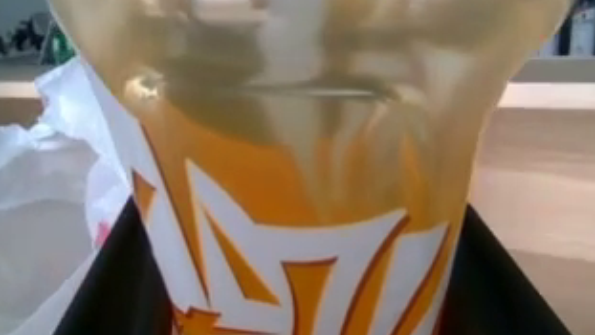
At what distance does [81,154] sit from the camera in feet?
1.508

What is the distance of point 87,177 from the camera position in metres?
0.466

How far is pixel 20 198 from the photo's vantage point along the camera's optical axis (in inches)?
20.69

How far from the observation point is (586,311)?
19.50 inches

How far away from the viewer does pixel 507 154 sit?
548 millimetres

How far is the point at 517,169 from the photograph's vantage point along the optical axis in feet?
1.793

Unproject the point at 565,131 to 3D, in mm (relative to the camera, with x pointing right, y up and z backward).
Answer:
(218, 29, -531)

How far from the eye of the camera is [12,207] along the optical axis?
527mm

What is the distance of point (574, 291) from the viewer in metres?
0.520

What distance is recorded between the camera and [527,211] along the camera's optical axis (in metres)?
0.548
